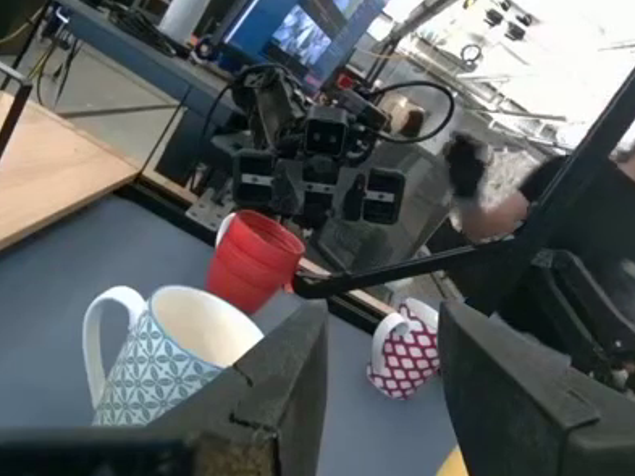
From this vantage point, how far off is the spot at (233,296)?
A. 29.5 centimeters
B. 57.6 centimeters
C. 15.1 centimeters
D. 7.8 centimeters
B

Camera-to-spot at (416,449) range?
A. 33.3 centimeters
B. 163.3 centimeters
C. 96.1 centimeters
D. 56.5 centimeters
D

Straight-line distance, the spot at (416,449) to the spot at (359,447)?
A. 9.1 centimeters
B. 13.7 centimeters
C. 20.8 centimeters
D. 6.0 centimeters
A

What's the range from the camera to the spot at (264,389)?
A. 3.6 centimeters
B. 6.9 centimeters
B

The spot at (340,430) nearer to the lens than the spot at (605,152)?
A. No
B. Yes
B

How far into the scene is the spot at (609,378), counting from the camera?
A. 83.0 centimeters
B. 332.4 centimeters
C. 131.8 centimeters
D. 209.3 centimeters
A

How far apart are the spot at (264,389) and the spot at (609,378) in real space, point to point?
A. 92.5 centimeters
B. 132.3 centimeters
A

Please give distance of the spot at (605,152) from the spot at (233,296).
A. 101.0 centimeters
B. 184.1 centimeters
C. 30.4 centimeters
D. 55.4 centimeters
D

